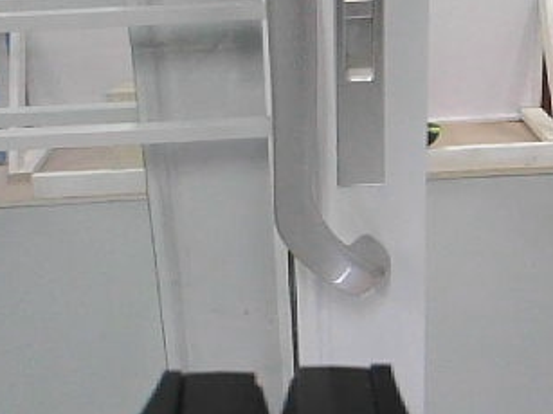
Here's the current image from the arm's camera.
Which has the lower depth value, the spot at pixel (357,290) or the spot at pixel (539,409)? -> That would be the spot at pixel (357,290).
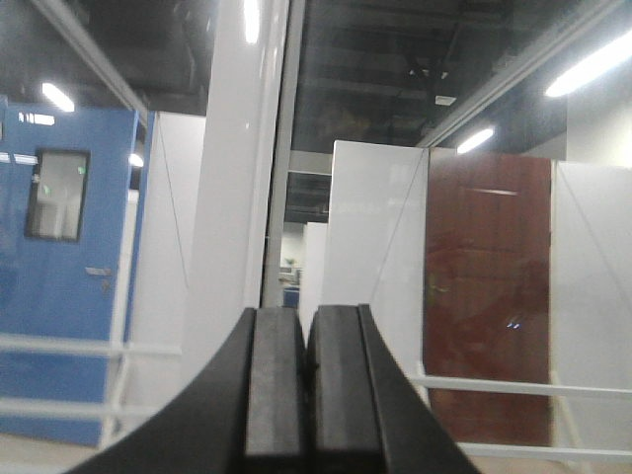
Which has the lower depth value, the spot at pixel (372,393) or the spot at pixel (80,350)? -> That would be the spot at pixel (372,393).
